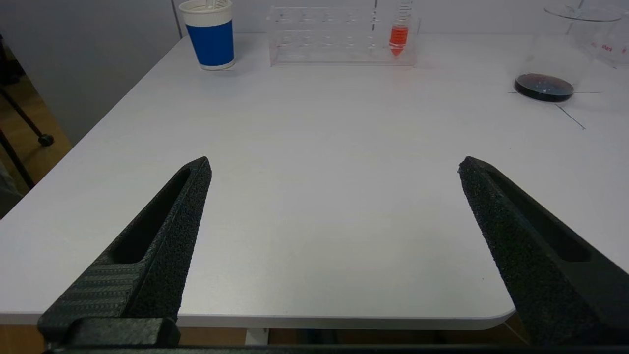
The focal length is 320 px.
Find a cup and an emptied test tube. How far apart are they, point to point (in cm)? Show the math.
Cup: pixel (206, 18), depth ≈ 45.7 cm
Emptied test tube: pixel (398, 40), depth ≈ 50.5 cm
Gap in the image plane ≈ 29.2 cm
Depth gap = 50.5 − 45.7 = 4.8 cm
Straight-line distance = √(gap in the image plane² + depth gap²) = √(29.2² + 4.8²) = 29.6 cm
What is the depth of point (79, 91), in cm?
82.2
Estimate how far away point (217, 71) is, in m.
0.515
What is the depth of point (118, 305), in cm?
6.4
